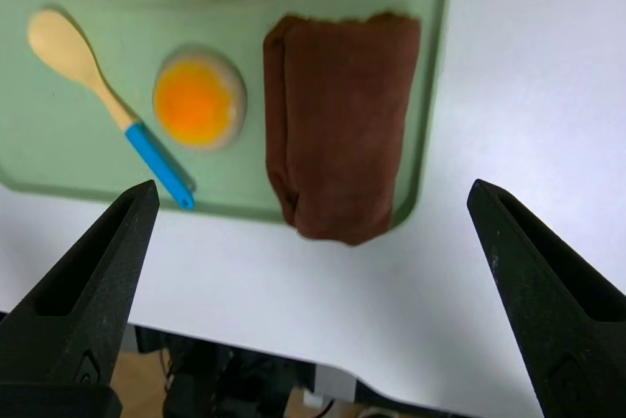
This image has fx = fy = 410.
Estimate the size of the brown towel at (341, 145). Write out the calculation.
Actual size ≈ 12.5 cm
Endpoints: (341, 22), (341, 240)
Size in pixels = 240 - 22 = 218 px
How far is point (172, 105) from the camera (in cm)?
27.0
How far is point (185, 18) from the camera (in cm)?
27.7
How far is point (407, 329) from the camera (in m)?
0.327
